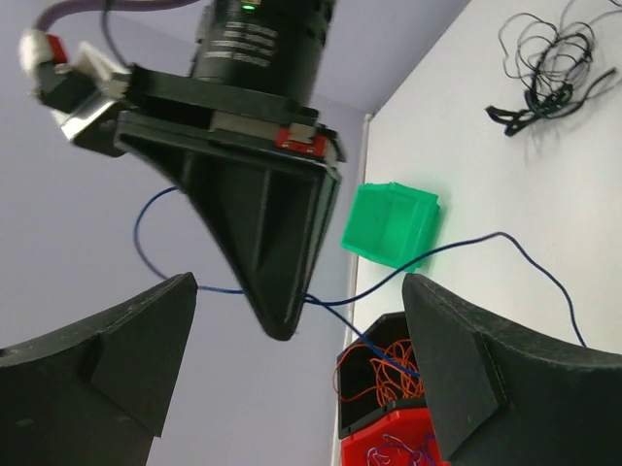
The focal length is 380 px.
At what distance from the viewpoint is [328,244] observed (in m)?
0.84

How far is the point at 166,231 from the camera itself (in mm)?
707

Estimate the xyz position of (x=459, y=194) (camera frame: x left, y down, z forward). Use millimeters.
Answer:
(-205, -62, 533)

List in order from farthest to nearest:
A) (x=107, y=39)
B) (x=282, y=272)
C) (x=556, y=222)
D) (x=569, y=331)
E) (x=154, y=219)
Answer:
1. (x=107, y=39)
2. (x=154, y=219)
3. (x=556, y=222)
4. (x=569, y=331)
5. (x=282, y=272)

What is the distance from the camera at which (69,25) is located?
2.524 feet

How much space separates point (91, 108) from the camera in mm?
191

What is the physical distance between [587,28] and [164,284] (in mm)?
503

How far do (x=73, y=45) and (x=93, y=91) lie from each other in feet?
2.47

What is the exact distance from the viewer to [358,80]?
0.92 meters

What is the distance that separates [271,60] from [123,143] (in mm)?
73

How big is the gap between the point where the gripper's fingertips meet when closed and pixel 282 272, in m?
0.02

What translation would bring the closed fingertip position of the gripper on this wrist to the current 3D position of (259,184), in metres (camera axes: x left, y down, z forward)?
(0.018, -0.040, 0.017)

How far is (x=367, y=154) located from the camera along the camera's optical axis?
2.938ft

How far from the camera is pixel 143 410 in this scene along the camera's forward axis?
0.10m

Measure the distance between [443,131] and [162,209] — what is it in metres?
0.52

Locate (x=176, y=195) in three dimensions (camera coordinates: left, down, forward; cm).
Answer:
(26.7, -8.3, 73.8)

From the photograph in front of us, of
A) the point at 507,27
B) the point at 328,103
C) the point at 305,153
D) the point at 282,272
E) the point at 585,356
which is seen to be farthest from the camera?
the point at 328,103

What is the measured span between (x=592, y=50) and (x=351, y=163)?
58.0 centimetres

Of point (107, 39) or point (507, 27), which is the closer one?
point (507, 27)

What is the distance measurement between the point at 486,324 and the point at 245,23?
14.6 centimetres

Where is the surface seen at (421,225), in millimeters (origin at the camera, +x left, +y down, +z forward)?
(-154, -18, 543)

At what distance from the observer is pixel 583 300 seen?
1.085ft

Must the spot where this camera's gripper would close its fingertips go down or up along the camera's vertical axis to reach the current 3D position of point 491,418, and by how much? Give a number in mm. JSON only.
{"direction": "down", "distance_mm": 22}

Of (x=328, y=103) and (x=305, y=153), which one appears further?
(x=328, y=103)

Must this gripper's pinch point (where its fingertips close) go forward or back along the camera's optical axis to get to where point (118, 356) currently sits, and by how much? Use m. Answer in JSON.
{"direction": "back", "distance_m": 0.058}

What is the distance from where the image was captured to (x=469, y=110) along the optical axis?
0.56 metres

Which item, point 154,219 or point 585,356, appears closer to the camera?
point 585,356
